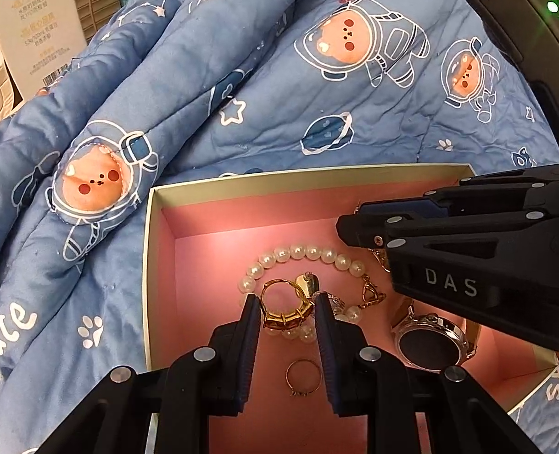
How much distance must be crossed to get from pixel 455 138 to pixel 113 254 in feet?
1.026

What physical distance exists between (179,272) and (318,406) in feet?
0.354

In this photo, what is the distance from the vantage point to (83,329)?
124 mm

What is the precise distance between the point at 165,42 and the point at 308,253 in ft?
0.535

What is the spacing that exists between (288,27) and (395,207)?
19.4cm

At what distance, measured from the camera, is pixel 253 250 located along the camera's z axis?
0.549ft

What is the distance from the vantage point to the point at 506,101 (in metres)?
0.236

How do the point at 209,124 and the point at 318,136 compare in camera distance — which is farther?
the point at 318,136

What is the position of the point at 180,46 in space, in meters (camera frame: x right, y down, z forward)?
(-0.062, -0.112, 0.141)

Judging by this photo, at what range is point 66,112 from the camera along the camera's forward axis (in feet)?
0.429

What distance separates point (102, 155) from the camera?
14.0 cm

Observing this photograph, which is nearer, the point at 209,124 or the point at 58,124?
the point at 58,124

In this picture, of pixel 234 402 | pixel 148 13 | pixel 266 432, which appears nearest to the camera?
pixel 234 402

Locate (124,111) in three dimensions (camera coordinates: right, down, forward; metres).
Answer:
(-0.093, -0.069, 0.139)

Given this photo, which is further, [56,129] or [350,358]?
[56,129]

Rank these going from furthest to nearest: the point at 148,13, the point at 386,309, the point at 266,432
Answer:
1. the point at 148,13
2. the point at 386,309
3. the point at 266,432

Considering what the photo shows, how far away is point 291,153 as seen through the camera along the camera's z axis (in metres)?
0.214

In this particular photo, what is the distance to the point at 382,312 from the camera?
0.496 feet

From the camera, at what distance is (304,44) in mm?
178

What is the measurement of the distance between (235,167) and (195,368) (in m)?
0.153

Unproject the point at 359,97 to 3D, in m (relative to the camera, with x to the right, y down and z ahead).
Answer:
(0.065, -0.107, 0.208)

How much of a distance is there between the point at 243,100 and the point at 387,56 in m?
0.118

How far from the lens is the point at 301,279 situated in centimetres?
15.9
